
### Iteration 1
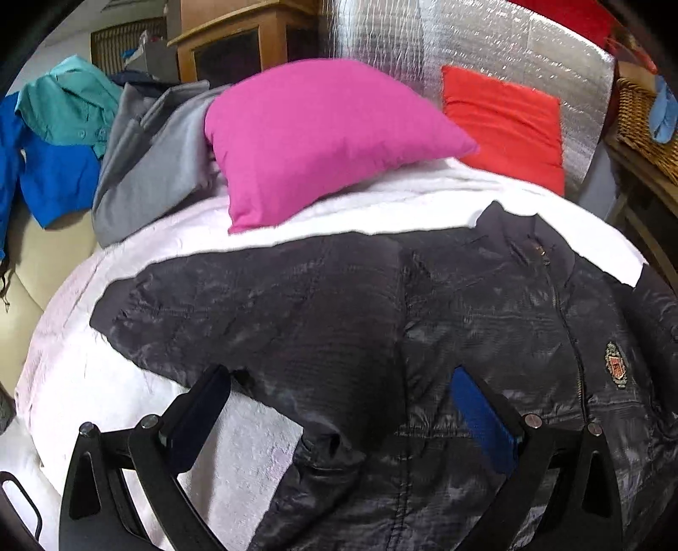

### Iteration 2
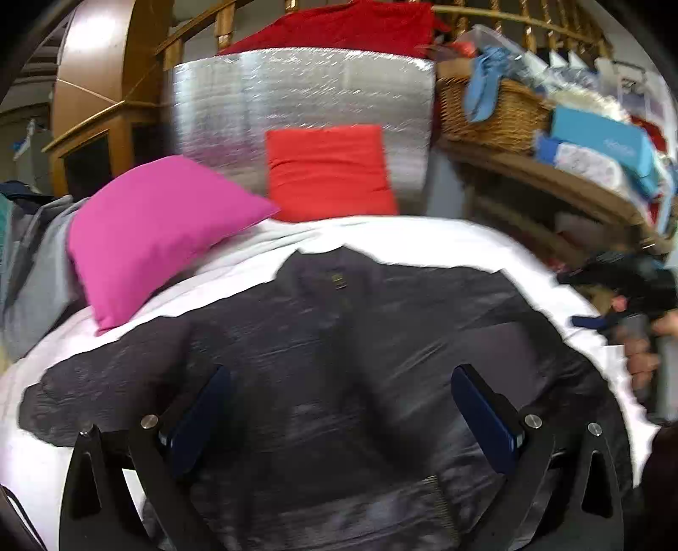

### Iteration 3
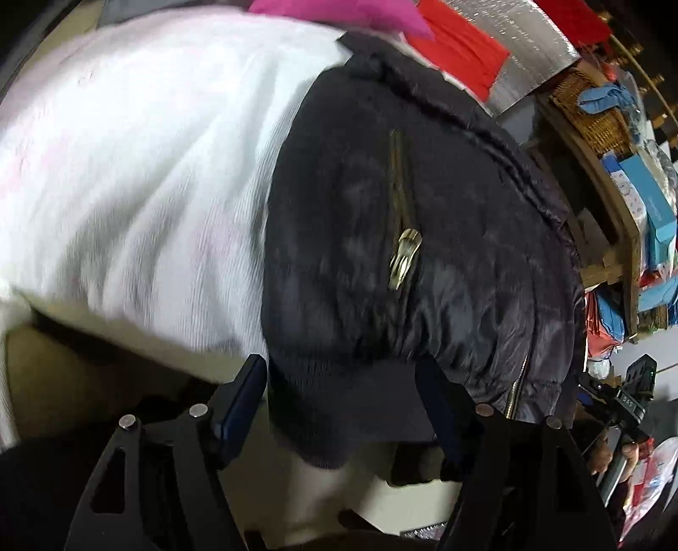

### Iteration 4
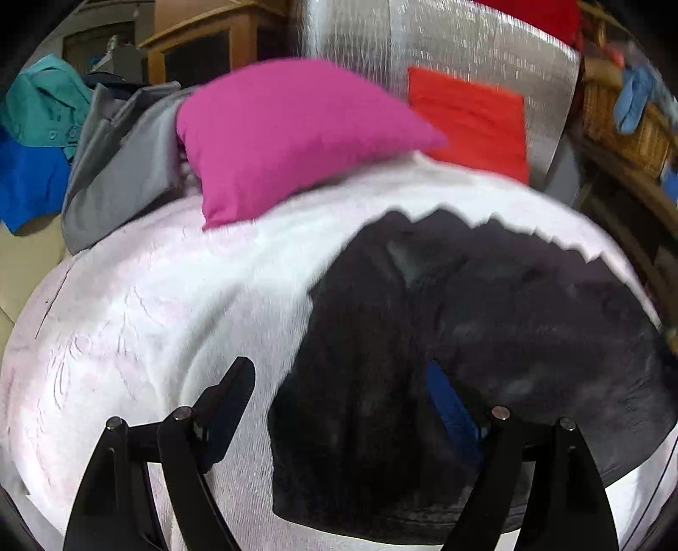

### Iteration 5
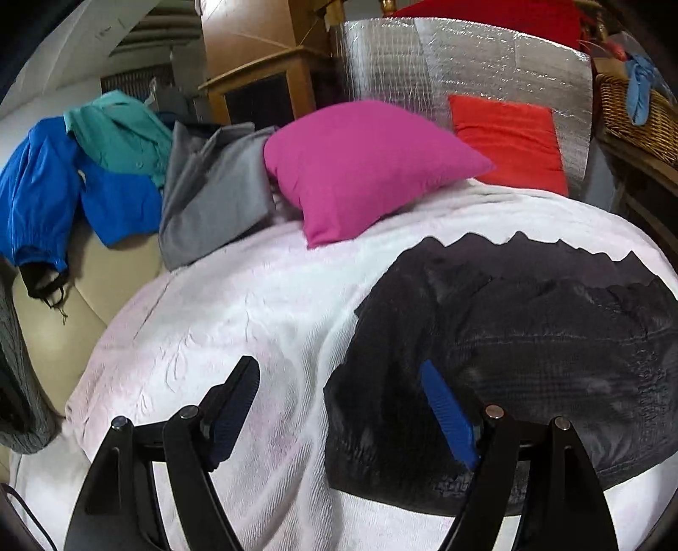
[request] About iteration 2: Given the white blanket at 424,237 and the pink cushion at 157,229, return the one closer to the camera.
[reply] The pink cushion
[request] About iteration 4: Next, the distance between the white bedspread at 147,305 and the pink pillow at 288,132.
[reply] Approx. 26.9 centimeters
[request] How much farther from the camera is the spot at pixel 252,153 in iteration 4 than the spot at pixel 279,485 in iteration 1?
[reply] 15.6 centimeters
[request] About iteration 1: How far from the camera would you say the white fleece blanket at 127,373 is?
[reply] Approx. 19.1 centimeters
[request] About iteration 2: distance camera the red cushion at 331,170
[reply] Approx. 73.2 centimeters
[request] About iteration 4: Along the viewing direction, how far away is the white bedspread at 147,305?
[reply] Approx. 21.6 centimeters
